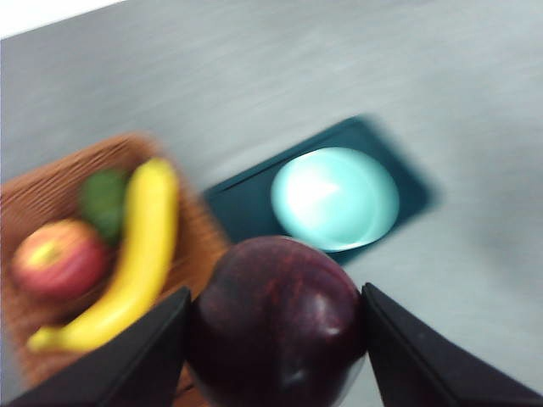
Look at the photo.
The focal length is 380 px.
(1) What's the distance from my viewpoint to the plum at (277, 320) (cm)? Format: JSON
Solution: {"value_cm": 9.7}
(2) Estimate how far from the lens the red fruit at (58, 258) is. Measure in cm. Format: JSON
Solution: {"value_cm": 34.2}
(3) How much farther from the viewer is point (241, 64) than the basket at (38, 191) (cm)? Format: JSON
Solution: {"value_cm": 17.4}
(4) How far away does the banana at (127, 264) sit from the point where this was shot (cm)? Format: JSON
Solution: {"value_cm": 36.9}
